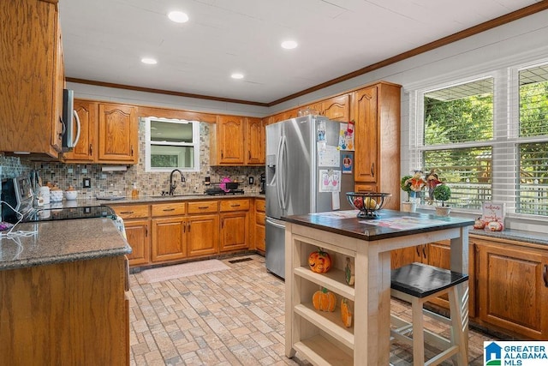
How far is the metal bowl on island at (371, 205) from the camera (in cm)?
214.6
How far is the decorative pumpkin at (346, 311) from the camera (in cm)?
189.5
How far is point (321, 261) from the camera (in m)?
2.068
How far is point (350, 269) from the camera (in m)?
1.868
